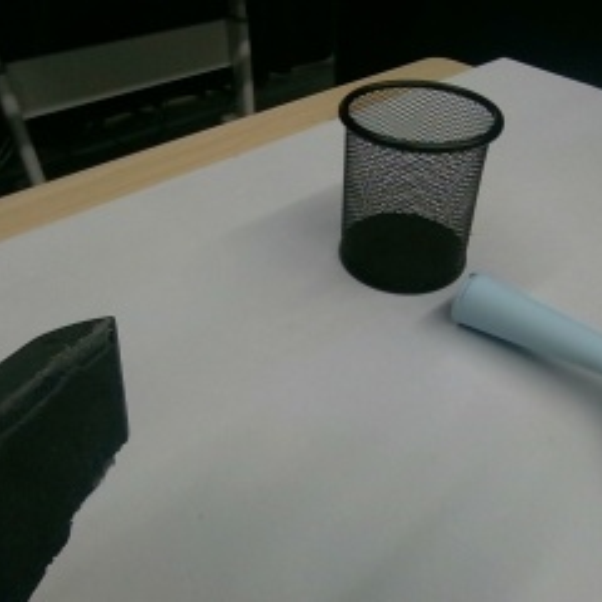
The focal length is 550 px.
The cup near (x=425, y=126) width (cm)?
Measured across, the cup near (x=425, y=126) comes to 7.4 cm.

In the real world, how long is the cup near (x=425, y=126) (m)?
The actual length of the cup near (x=425, y=126) is close to 0.127 m.

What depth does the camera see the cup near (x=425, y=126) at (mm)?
The distance between the lens and the cup near (x=425, y=126) is 339 mm.

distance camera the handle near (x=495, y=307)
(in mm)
From where the picture was taken, the handle near (x=495, y=307) is about 290 mm away.

